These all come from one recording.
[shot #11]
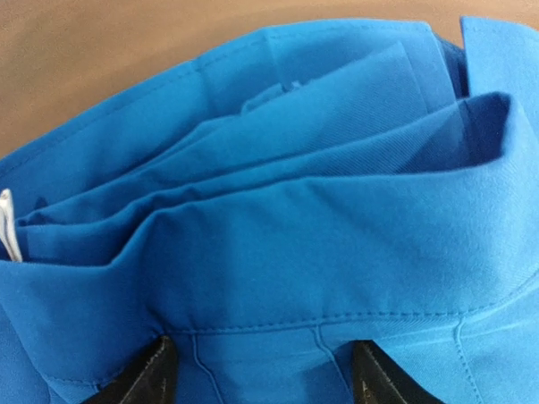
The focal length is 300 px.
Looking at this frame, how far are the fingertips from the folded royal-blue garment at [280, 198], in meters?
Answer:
Something like 0.053 meters.
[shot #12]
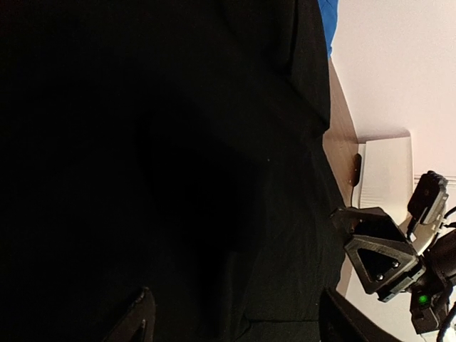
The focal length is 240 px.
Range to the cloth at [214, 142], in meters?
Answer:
Around 0.166 meters.
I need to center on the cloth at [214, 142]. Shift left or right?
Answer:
I'm going with left.
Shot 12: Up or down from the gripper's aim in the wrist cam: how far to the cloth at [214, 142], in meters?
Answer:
About 0.041 meters up.
